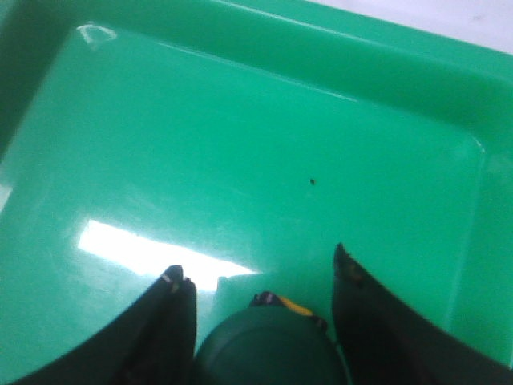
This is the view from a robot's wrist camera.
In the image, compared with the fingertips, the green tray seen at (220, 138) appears higher.
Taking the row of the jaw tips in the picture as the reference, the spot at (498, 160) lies above it.
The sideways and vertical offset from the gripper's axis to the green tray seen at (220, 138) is 2.0 centimetres to the left and 2.4 centimetres up.
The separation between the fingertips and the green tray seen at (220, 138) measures 9.6 centimetres.
